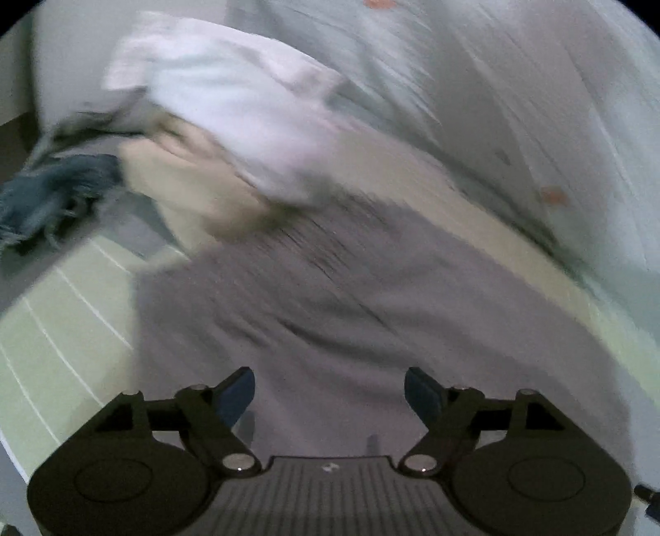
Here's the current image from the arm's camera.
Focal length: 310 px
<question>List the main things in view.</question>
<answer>Gripper, grey cloth, white cloth, beige cloth, frayed denim, striped green fabric, plastic sheeting</answer>
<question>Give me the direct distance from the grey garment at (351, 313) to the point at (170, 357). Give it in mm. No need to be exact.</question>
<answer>~145 mm</answer>
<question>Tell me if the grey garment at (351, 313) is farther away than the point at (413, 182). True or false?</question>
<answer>false</answer>
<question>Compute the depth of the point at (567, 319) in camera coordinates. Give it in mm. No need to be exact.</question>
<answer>~350 mm</answer>
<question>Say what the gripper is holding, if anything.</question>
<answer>Nothing is held.</answer>
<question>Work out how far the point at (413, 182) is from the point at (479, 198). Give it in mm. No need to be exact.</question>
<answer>~147 mm</answer>
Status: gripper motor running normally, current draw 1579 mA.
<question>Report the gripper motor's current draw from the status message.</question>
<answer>The gripper motor's current draw is 1579 mA.</answer>
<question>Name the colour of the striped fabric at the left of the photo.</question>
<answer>The striped fabric is pale green with white lines.</answer>
